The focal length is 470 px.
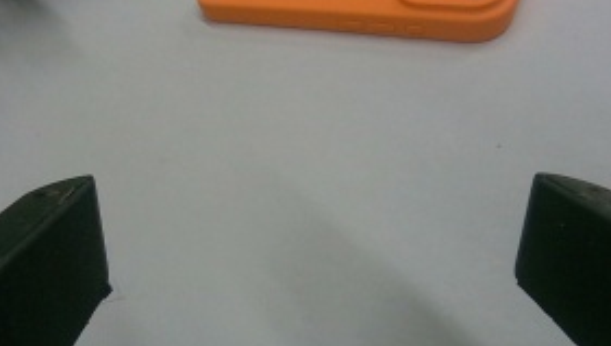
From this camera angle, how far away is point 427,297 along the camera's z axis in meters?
0.14

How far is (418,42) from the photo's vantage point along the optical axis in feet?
0.68

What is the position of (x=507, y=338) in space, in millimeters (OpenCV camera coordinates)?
(56, 46, 130)

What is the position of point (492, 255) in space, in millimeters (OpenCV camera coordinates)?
(57, 25, 146)

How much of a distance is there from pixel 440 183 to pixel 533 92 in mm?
51

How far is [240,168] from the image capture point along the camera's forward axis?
0.19 meters

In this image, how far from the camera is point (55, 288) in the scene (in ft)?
0.24

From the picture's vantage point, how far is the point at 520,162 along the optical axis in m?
0.16

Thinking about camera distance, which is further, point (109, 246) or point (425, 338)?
point (109, 246)

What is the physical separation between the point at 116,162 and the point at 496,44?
0.547 ft

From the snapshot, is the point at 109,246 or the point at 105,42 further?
the point at 105,42

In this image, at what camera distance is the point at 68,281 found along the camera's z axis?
0.08 m

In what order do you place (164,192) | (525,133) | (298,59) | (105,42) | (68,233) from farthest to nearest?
(105,42), (298,59), (164,192), (525,133), (68,233)

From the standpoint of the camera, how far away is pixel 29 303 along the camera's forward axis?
0.221ft

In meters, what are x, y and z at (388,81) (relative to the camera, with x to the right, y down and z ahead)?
(0.033, -0.037, 0.198)

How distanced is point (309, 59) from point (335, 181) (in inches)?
2.73

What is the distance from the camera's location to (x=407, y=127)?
0.18m

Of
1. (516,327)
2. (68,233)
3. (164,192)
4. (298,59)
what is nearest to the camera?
(68,233)

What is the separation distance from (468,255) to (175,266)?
0.10 metres

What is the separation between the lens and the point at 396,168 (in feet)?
0.56

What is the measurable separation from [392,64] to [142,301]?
13.7cm

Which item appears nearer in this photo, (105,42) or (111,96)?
(111,96)

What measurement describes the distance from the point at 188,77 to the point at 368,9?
0.292 ft
